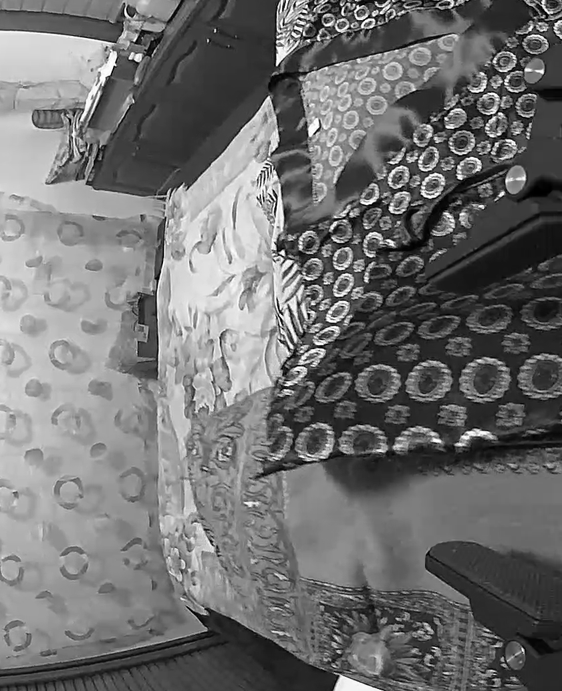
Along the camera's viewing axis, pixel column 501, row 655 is 103 millimeters out.
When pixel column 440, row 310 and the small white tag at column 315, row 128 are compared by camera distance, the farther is the small white tag at column 315, row 128.
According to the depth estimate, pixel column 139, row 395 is 1888 millimeters from the camera.
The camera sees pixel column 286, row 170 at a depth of 327 millimeters.
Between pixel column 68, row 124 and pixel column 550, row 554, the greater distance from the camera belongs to pixel column 68, row 124.
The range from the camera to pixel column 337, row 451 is 135 millimeters.
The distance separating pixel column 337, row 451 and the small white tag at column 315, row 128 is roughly 274 millimeters.
